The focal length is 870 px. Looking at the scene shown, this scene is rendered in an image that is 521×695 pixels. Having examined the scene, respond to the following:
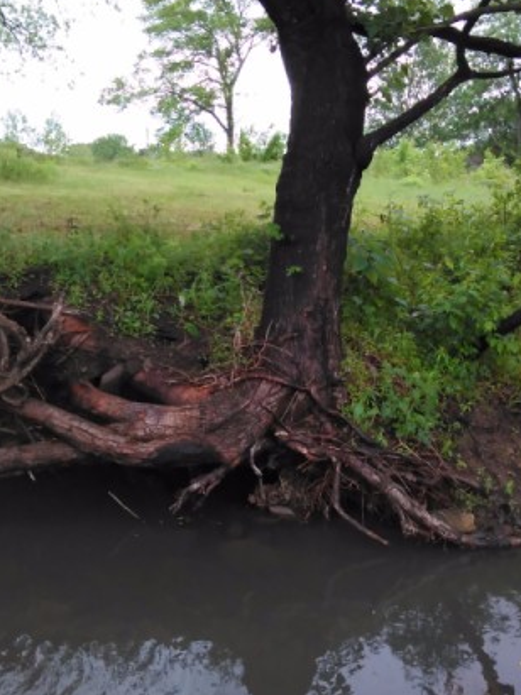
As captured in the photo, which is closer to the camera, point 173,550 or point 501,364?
point 173,550

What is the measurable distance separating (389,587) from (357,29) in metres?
4.05

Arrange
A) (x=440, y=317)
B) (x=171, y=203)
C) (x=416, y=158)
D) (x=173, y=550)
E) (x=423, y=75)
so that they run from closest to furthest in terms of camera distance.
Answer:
(x=173, y=550) → (x=440, y=317) → (x=171, y=203) → (x=416, y=158) → (x=423, y=75)

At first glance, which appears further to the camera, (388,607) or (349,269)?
(349,269)

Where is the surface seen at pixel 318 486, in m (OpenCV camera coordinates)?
(0.42, 1.01, 6.28)

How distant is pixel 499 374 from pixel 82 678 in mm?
4165

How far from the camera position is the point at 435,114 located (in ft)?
69.1

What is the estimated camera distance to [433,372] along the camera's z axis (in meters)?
6.75

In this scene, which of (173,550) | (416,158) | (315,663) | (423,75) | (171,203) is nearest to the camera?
(315,663)

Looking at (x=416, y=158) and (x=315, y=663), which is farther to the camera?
(x=416, y=158)

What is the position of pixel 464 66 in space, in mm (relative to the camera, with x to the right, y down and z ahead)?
(1522, -2097, 6488)

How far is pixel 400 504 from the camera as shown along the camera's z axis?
19.7ft

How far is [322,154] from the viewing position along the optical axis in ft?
20.9

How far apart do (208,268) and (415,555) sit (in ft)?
9.50

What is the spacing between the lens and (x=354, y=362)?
21.9 feet

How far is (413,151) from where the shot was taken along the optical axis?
16.6 meters

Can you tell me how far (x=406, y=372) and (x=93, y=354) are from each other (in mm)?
2401

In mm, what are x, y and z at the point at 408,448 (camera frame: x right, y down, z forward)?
(1089, 747, 6374)

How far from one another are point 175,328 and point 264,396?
41.3 inches

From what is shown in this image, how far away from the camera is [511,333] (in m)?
7.06

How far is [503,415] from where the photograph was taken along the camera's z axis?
6.94 metres

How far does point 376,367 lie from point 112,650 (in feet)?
9.83

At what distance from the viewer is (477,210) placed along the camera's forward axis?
8.75 metres
